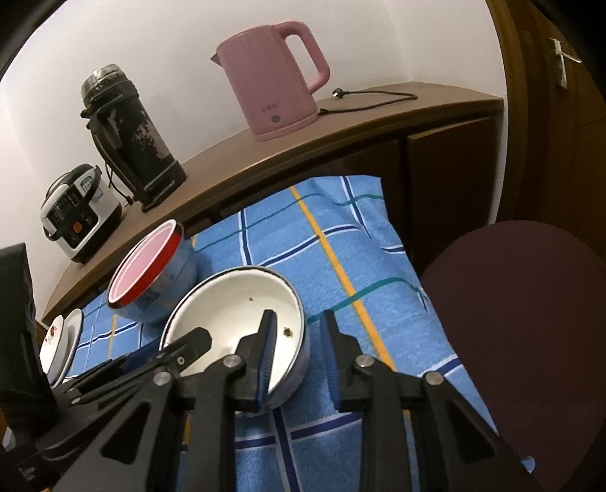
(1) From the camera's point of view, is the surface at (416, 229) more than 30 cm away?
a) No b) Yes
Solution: b
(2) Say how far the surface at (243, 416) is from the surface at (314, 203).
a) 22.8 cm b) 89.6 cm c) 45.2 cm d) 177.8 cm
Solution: a
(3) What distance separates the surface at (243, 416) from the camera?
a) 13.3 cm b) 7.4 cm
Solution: a
